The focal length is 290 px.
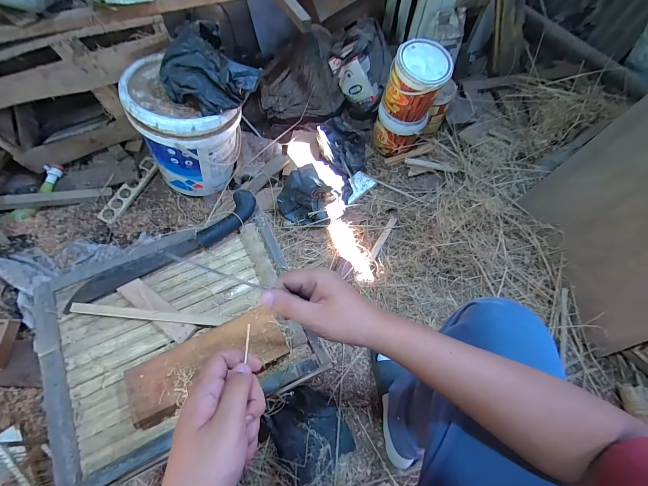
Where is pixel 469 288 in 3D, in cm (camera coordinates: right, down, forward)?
(45.7, 14.2, 91.8)

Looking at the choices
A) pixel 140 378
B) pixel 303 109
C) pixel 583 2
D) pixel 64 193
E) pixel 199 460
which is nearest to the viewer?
pixel 199 460

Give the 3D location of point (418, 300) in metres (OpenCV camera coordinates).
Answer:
(0.293, 0.177, 0.903)

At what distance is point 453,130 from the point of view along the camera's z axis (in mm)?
1157

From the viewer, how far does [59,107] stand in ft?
3.680

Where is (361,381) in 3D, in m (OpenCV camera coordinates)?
(0.102, 0.377, 0.799)

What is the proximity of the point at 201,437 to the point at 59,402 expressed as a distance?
0.346m

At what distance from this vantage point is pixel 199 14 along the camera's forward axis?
50.47 inches

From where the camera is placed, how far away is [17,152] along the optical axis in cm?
94.9

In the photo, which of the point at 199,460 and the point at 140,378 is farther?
the point at 140,378

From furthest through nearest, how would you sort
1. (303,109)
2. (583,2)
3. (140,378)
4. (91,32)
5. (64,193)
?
(583,2)
(303,109)
(64,193)
(91,32)
(140,378)

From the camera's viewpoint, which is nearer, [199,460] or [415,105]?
[199,460]

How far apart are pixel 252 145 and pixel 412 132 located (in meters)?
0.593

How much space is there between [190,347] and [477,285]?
831mm

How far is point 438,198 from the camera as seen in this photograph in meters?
1.002

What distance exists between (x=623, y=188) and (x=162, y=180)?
4.514 feet

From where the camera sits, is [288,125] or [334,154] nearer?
[334,154]

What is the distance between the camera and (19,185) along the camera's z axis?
1016 millimetres

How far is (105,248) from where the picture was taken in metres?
0.890

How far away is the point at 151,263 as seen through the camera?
530mm

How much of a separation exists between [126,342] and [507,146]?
128.6 cm

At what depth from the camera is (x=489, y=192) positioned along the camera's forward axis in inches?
39.43

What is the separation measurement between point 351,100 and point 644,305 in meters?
1.165
